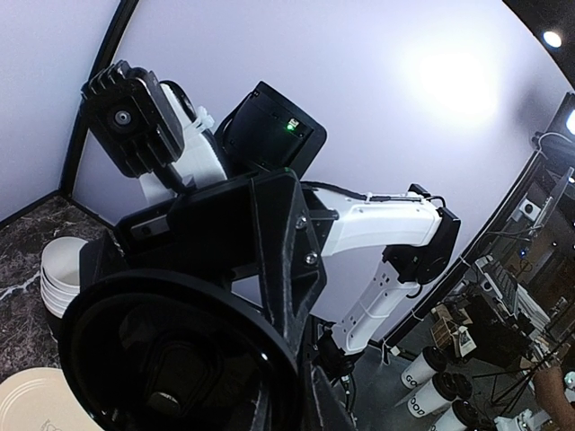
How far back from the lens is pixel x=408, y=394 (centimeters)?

Roughly 69.9 cm.

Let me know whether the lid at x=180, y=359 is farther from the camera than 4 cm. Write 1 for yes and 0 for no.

1

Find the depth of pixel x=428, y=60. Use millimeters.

Pixel x=428, y=60 sits about 547 mm away.

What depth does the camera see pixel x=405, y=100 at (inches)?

I'd estimate 23.1 in.

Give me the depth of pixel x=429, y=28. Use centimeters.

Estimated at 51.8 cm.

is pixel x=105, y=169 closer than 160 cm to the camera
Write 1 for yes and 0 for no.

1

